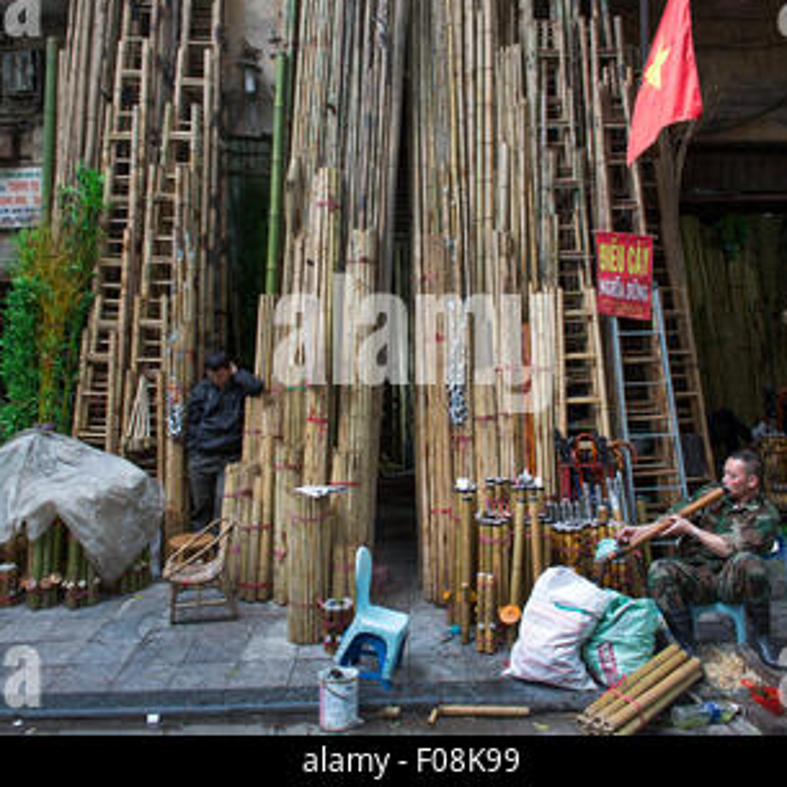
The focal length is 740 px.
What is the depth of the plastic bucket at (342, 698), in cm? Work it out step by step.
Edge pixels: (339, 665), (339, 731)
Physical span ≈ 32.5 cm
Span in the image = 731 − 665 = 66 px
Depth = focal length × physical span / span in the image = 740 × 32.5 / 66 = 364.4 cm
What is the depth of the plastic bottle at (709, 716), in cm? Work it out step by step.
Edge pixels: (670, 721), (740, 709)
Physical span ≈ 35.0 cm
Span in the image = √((740 − 670)² + (721 − 709)²) = 71 px
Depth = focal length × physical span / span in the image = 740 × 35.0 / 71 = 364.8 cm
